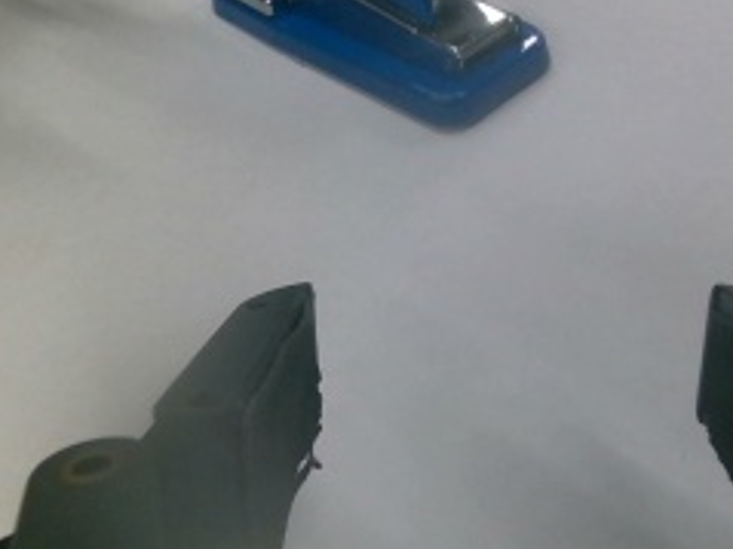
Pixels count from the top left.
What distance is the spot at pixel column 673, row 225 from the camera at?
The range from the camera to the spot at pixel column 673, row 225 is 15.9 centimeters.

What is the distance between the spot at pixel column 1, row 185 and the spot at pixel column 660, row 90, measured point to point?
The estimated distance from the spot at pixel column 660, row 90 to the spot at pixel column 1, row 185 is 20.2 centimeters.

What's the depth to the spot at pixel column 50, row 194?
The depth of the spot at pixel column 50, row 194 is 21.0 centimeters.

Tell me the distance between the spot at pixel column 378, row 167 and the spot at pixel column 673, row 225.
Straight-line distance, the spot at pixel column 378, row 167 to the spot at pixel column 673, row 225: 8.2 centimeters.

What's the depth of the spot at pixel column 709, row 56 in this frame?
The camera sees the spot at pixel column 709, row 56 at a depth of 19.8 centimeters.

checking depth order, the spot at pixel column 1, row 185 or the spot at pixel column 470, row 225 nearer the camera?
Weighing the spot at pixel column 1, row 185 against the spot at pixel column 470, row 225 for camera distance, the nearer is the spot at pixel column 470, row 225.

In this picture, how far from the camera is the spot at pixel column 378, row 167?
In this image, the depth of the spot at pixel column 378, row 167 is roughly 19.2 centimeters.

